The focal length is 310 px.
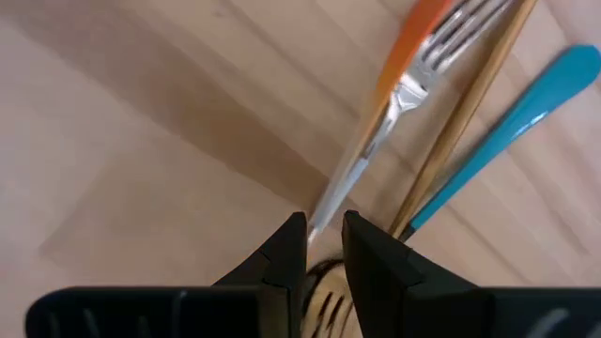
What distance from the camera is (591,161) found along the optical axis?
6.17 inches

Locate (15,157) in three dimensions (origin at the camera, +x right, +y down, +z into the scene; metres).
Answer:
(-0.097, -0.005, 0.103)

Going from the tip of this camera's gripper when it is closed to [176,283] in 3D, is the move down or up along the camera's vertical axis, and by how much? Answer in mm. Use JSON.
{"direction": "down", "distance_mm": 28}

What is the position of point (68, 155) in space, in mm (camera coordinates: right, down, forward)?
(-81, -6, 106)

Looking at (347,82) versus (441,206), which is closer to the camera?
(347,82)

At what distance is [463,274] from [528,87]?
0.314 ft

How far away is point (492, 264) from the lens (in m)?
0.158

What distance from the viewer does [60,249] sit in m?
0.113

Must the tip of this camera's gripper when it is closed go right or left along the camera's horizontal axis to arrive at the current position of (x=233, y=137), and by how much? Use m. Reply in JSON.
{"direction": "left", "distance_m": 0.036}

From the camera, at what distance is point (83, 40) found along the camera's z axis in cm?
9.9

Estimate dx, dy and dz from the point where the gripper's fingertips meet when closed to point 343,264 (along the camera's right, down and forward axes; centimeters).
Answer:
(1.0, 2.4, 2.9)

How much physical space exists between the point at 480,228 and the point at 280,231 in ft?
0.381

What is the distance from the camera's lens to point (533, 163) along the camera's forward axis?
0.149m

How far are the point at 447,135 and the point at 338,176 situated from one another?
5.0cm

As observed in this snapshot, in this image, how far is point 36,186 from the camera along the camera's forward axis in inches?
4.18

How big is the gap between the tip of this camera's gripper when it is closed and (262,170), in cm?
3.4

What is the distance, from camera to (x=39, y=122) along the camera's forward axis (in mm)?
102

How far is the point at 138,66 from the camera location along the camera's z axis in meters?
0.104

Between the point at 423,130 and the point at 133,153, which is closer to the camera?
the point at 133,153

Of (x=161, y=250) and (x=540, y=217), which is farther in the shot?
(x=540, y=217)

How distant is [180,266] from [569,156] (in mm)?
193

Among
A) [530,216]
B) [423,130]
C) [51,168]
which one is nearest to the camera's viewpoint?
[51,168]

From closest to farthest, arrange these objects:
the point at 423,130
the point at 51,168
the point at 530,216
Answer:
the point at 51,168 < the point at 423,130 < the point at 530,216

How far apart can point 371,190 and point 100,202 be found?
0.107m

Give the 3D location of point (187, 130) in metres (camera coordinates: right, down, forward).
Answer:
(-0.041, -0.015, 0.112)

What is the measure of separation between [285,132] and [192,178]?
40mm

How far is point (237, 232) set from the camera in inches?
4.94
